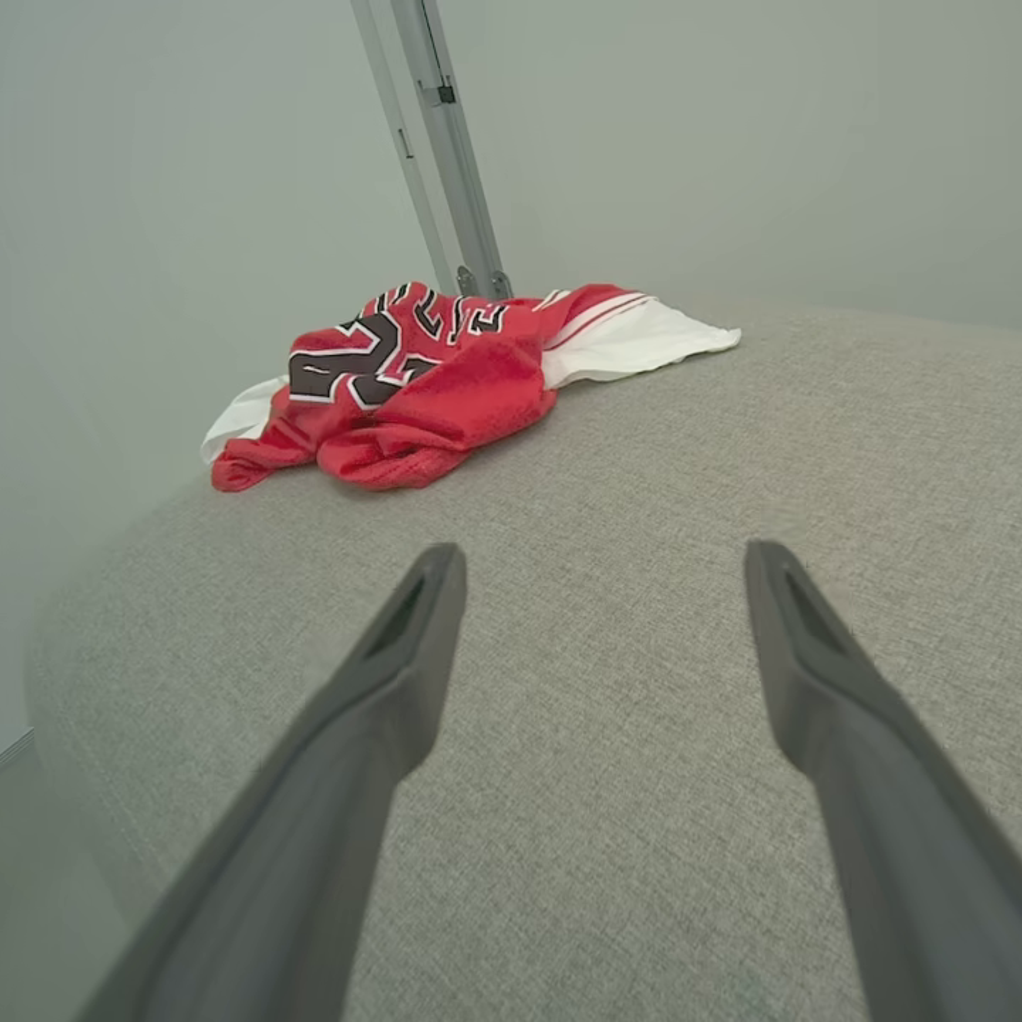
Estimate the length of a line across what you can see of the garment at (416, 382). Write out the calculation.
Actual size ≈ 31.2 cm
Edge pixels: (212, 476), (623, 289)
Apparent size = sqrt((623 - 212)^2 + (476 - 289)^2) = 452 px
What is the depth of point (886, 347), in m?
0.402
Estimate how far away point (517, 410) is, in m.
0.374
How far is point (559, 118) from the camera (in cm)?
87.6
